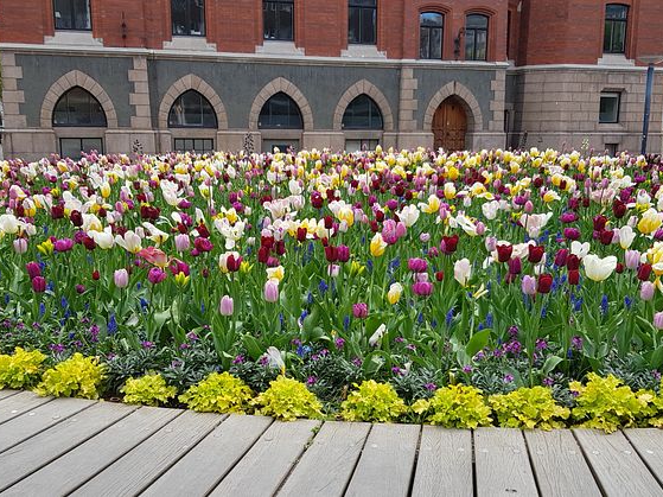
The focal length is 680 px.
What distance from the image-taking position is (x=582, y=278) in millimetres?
5359

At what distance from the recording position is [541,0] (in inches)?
1209

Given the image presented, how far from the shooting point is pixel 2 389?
439 cm

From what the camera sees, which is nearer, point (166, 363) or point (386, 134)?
point (166, 363)

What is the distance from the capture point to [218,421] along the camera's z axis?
3867mm

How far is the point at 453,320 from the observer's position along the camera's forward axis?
4.73 metres

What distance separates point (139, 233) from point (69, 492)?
338cm

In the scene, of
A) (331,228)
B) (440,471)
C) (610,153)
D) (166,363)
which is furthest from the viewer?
(610,153)

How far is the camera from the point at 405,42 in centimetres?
2879

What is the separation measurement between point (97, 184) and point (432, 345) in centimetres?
515

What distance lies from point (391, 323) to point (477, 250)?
6.08ft

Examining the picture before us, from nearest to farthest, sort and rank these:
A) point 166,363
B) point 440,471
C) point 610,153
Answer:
point 440,471 < point 166,363 < point 610,153

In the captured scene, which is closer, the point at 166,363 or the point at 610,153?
the point at 166,363

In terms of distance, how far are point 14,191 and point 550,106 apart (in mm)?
27295

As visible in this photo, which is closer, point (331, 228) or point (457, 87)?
point (331, 228)

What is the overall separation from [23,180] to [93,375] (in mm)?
7561

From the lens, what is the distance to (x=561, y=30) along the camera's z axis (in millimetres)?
29967

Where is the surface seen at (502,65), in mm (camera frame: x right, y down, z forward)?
(7571, -8093, 30017)

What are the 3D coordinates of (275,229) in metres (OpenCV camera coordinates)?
(-0.44, -0.15, 5.39)

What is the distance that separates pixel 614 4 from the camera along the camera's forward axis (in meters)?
30.7

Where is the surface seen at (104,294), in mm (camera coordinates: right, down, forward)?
(-1748, 357, 5326)

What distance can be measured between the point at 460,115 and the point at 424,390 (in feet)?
92.8

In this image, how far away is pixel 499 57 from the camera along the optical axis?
30.0 meters
